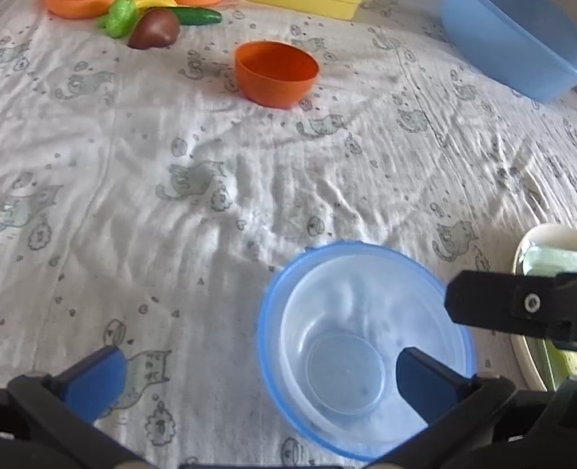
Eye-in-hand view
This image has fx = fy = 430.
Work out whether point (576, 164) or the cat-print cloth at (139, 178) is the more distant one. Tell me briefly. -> Point (576, 164), I'd say.
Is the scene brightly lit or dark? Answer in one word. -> Bright
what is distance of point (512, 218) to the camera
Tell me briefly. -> Roughly 32.2 cm from the viewpoint.
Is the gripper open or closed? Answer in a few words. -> It is open.
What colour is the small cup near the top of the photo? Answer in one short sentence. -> The small cup is orange.
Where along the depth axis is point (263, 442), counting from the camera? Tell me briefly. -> Depth: 17.8 cm.
